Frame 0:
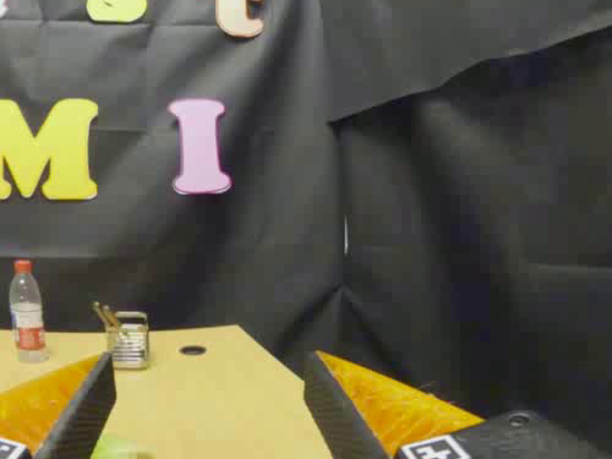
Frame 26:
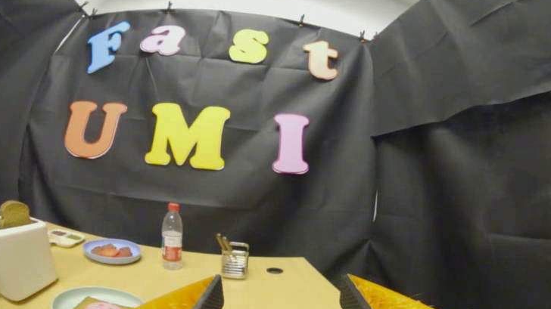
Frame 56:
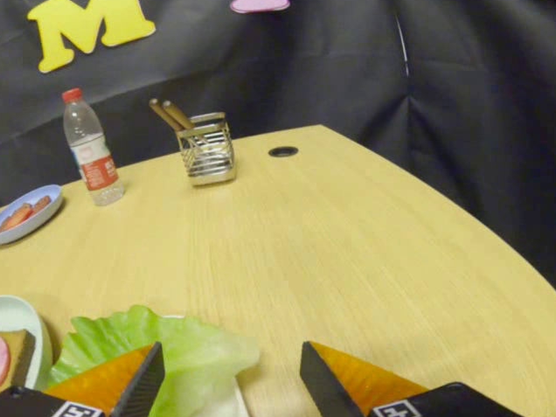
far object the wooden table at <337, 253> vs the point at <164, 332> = The wooden table at <337, 253>
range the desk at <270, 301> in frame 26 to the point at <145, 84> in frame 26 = 1164 millimetres
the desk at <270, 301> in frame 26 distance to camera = 493 millimetres
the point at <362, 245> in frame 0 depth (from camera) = 1162 millimetres
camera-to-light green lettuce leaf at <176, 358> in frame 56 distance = 161 millimetres
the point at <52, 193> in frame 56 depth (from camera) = 483 millimetres
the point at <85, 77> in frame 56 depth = 563 millimetres
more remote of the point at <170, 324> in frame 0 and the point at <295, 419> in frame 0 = The point at <170, 324> in frame 0
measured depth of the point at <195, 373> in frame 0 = 669 millimetres
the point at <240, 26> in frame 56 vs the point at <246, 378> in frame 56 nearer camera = The point at <246, 378> in frame 56
